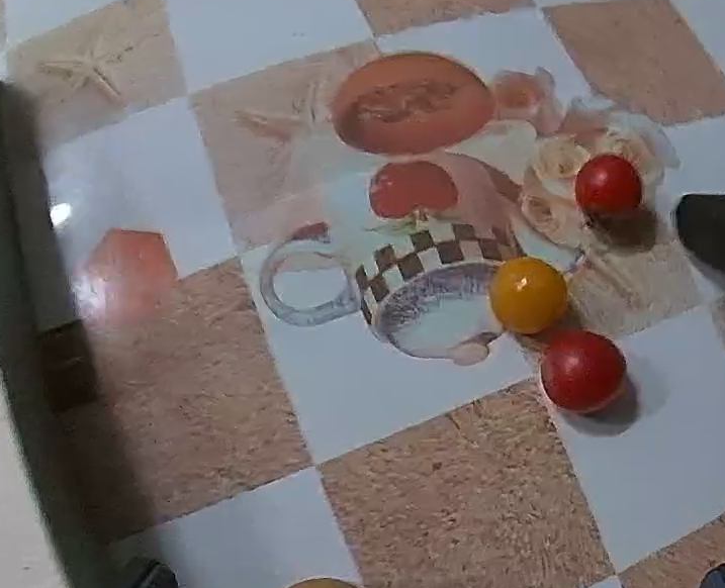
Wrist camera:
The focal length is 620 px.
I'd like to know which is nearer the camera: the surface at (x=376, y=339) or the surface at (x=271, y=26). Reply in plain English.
The surface at (x=376, y=339) sits closer.

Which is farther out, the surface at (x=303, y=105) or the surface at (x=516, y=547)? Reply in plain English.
I'd go with the surface at (x=303, y=105).

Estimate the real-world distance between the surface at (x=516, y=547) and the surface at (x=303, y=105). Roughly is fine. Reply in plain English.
They're about 15 cm apart.

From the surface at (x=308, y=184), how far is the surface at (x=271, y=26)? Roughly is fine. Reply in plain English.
Approximately 7 cm.

